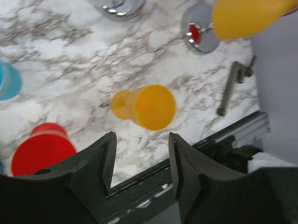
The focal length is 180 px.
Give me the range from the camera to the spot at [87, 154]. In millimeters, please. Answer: Approx. 96 mm.
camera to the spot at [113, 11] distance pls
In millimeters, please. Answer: Approx. 416 mm.
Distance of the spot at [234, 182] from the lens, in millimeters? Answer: Approx. 43 mm.
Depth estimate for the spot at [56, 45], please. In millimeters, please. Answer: Approx. 386 mm.
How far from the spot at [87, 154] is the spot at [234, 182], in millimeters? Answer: Approx. 75 mm.
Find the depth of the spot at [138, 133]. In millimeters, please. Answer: Approx. 493 mm.
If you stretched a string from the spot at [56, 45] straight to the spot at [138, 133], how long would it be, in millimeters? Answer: Approx. 282 mm.
